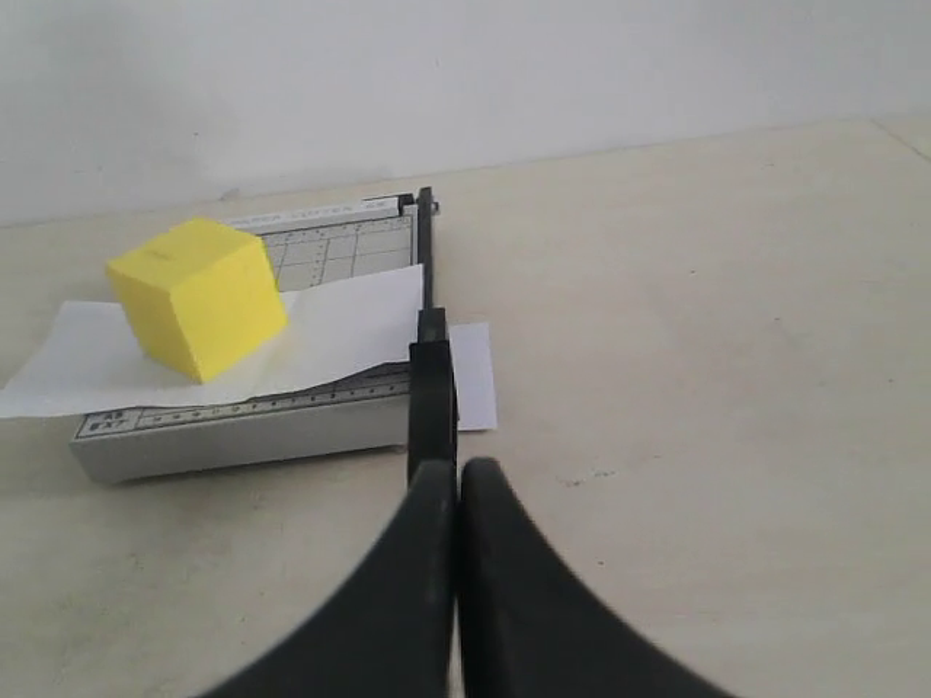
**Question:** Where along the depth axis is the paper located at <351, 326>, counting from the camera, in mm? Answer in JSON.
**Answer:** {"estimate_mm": 423}

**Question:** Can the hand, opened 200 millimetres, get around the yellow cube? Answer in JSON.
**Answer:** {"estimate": true}

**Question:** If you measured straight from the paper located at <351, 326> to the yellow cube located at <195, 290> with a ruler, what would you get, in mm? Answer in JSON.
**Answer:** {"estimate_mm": 89}

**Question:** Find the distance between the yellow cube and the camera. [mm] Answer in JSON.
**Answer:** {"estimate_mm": 377}

